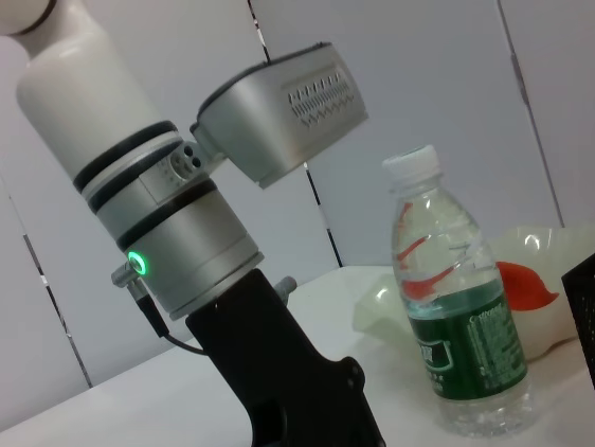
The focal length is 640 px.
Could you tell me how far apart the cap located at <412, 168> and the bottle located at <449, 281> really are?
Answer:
68 millimetres.
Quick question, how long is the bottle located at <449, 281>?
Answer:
177 millimetres.
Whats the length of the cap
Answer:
28 millimetres.
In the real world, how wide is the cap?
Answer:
18 millimetres.
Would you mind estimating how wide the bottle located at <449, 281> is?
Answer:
57 millimetres.
